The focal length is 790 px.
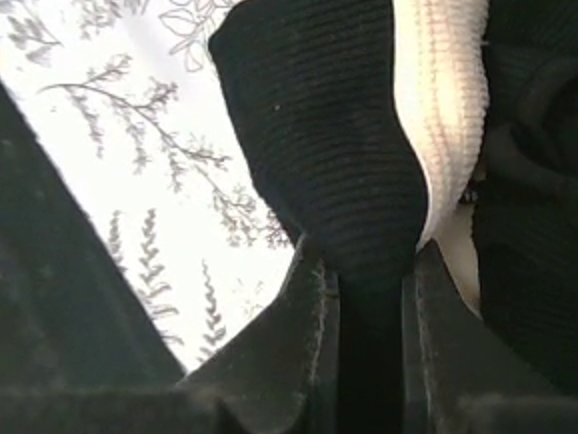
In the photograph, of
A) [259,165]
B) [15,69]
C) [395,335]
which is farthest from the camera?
[15,69]

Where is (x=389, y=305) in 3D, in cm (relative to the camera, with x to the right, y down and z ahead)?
(1.5, 1.3, 11.9)

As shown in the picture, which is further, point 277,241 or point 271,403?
point 277,241

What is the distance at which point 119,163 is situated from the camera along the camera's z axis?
267mm

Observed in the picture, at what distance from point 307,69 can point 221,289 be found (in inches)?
4.50

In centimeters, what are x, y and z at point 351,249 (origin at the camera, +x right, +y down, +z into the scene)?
(1.0, 0.5, 12.3)

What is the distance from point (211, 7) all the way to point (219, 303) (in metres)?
0.09

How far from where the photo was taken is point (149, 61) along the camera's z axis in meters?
0.25

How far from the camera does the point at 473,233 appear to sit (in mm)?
149

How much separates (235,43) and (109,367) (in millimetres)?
169

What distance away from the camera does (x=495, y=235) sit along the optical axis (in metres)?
0.15

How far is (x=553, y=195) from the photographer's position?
5.47 inches

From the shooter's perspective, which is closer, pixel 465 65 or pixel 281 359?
pixel 281 359

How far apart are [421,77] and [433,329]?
5.0 cm

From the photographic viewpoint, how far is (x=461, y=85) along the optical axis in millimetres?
132

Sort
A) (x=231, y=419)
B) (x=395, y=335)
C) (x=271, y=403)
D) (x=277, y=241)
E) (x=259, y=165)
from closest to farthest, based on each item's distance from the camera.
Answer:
1. (x=231, y=419)
2. (x=271, y=403)
3. (x=395, y=335)
4. (x=259, y=165)
5. (x=277, y=241)

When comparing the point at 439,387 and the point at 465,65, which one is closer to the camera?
the point at 439,387

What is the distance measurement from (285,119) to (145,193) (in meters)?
0.13

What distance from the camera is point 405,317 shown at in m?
0.10

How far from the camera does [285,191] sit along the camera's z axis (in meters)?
0.13

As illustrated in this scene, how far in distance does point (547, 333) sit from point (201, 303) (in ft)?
0.40

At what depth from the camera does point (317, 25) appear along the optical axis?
131 mm

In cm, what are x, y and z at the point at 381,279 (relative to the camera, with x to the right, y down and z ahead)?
(1.4, 0.9, 12.1)
